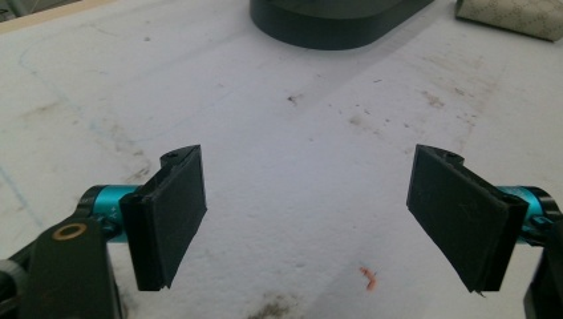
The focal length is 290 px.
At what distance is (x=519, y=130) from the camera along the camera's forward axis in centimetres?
22.1

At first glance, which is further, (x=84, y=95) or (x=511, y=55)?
(x=511, y=55)

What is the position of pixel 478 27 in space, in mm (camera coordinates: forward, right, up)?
(335, 231, 155)

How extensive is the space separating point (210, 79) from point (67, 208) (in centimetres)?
13.7

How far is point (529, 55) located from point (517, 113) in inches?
4.55

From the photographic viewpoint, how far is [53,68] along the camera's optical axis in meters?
0.235

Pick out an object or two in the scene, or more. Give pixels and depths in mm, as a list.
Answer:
- small orange scrap (371, 282): 142 mm

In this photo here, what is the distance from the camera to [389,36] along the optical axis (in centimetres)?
30.5

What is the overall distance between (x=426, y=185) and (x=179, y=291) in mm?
116

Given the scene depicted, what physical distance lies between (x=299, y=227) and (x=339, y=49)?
0.194 m

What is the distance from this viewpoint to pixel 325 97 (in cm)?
23.2

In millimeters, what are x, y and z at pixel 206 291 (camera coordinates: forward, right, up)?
(135, -35, -62)

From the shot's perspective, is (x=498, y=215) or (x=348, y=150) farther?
(x=348, y=150)

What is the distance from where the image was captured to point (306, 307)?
133mm

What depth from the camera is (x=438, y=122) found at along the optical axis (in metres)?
0.221

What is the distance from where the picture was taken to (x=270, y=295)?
0.136 m

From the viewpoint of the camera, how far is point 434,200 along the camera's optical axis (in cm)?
9.1

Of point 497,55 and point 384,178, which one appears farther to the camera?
point 497,55
